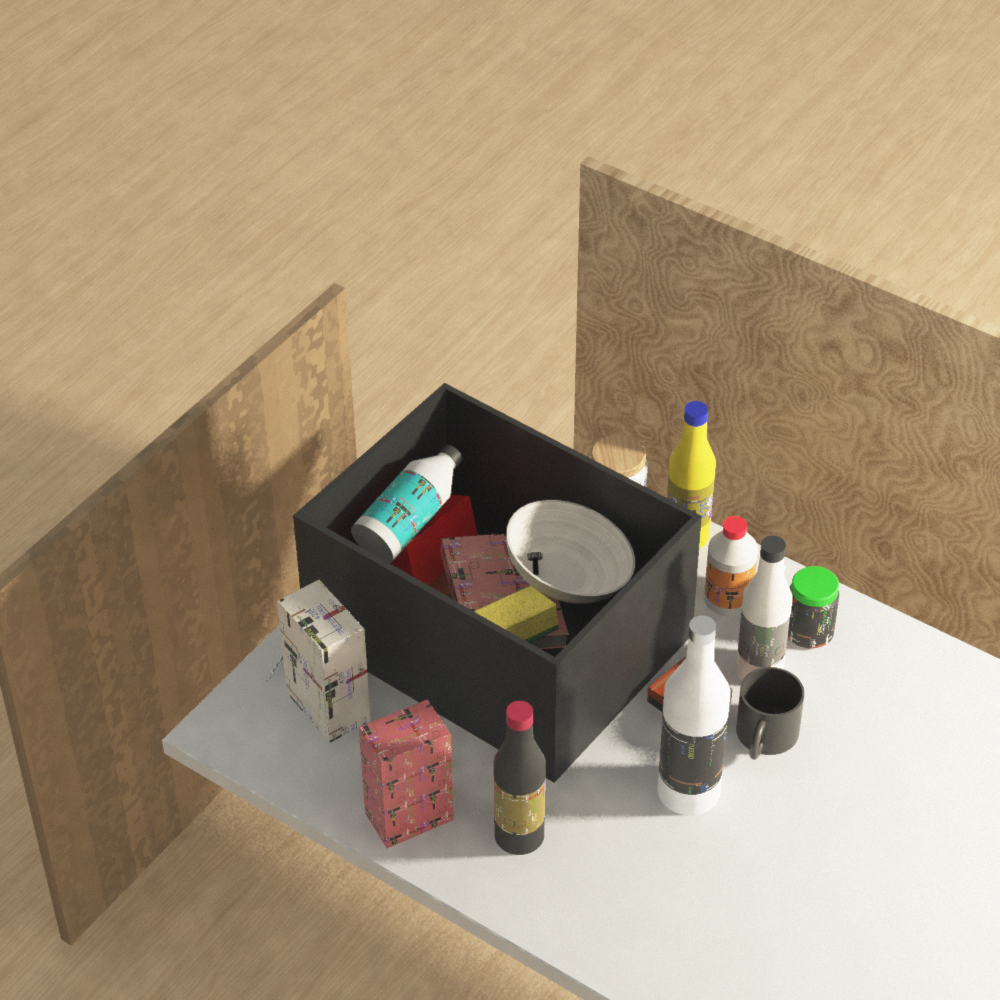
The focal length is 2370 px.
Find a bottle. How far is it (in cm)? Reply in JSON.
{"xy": [519, 785], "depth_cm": 271.7}
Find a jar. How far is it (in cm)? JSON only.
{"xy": [813, 607], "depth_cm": 297.9}
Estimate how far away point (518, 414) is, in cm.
430.3
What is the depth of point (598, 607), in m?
3.084
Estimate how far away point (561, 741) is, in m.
2.847
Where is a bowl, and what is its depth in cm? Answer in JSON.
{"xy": [570, 551], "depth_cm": 299.3}
